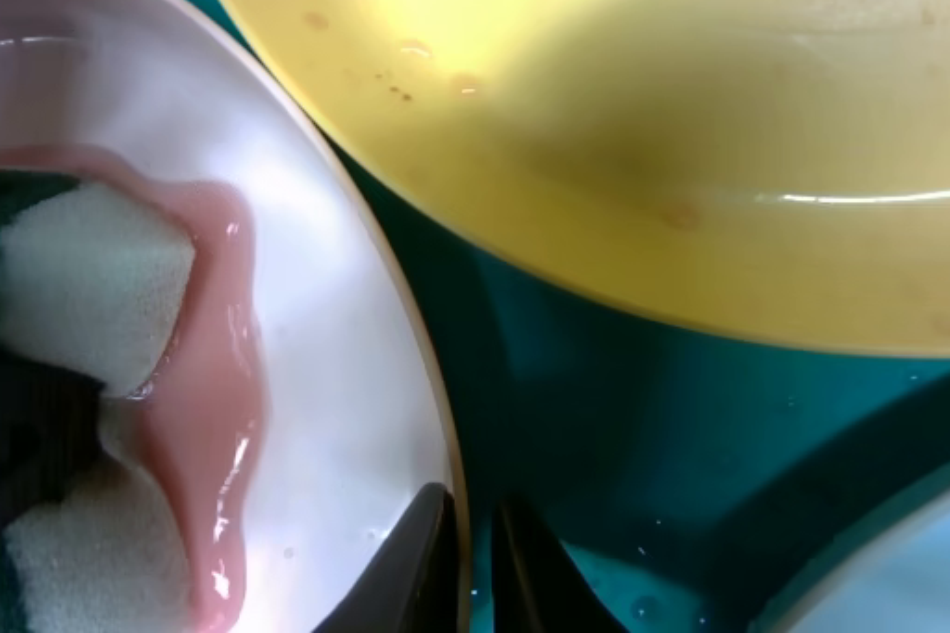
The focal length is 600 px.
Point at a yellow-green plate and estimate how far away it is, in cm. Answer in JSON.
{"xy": [750, 143], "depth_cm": 8.6}
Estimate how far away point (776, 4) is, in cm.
8.3
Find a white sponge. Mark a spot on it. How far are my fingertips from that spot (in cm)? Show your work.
Where the fingertips would meet: at (470, 517), depth ≈ 9.5 cm
White sponge: at (95, 255), depth ≈ 10.3 cm
Ahead = object depth − fingertip depth = 10.3 − 9.5 = 0.8 cm
Right of the fingertips ≈ -6.5 cm
Down from the fingertips ≈ -4.2 cm
Straight-line distance = √(ahead² + right² + down²) = √(0.8² + (-6.5)² + (-4.2)²) = 7.8 cm
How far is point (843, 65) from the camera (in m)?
0.082
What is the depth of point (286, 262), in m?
0.106
